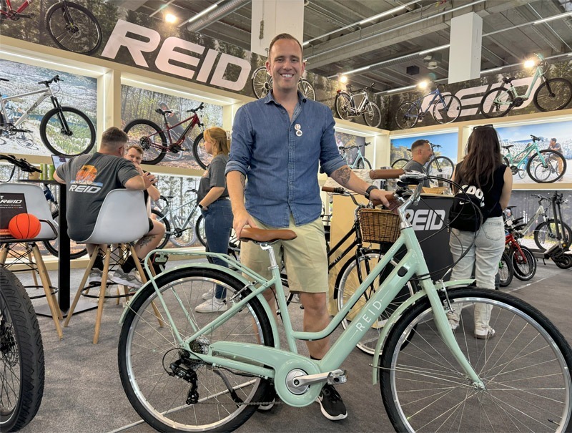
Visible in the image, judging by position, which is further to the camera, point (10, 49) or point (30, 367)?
point (10, 49)

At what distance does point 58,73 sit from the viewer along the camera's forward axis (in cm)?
521

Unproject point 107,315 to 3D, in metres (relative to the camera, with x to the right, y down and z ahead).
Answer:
(-1.42, 0.78, 2.98)

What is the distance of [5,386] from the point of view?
5.08 ft

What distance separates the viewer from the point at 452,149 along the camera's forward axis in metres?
8.45

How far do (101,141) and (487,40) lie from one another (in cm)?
926

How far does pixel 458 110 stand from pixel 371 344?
7.13 meters

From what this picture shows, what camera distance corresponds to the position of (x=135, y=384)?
4.99ft

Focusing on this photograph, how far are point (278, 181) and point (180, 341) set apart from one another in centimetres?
76

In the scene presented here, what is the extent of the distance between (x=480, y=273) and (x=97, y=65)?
504 cm

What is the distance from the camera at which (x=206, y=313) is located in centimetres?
149

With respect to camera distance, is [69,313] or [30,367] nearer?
[30,367]

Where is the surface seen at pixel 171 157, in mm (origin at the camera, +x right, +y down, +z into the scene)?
(-2020, -1051, 6645)

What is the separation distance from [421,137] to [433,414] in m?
7.99

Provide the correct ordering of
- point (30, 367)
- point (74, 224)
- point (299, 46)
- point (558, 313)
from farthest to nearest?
point (558, 313)
point (74, 224)
point (299, 46)
point (30, 367)

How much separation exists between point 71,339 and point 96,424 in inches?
42.6

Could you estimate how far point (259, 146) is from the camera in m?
1.62

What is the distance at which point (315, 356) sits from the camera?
1662 millimetres

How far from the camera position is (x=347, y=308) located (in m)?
1.47

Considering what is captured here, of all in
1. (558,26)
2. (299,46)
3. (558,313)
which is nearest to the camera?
(299,46)

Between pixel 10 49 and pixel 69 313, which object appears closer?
pixel 69 313

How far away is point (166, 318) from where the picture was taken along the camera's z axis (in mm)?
1730

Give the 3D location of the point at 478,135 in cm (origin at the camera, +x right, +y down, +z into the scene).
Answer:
(137, -58, 267)
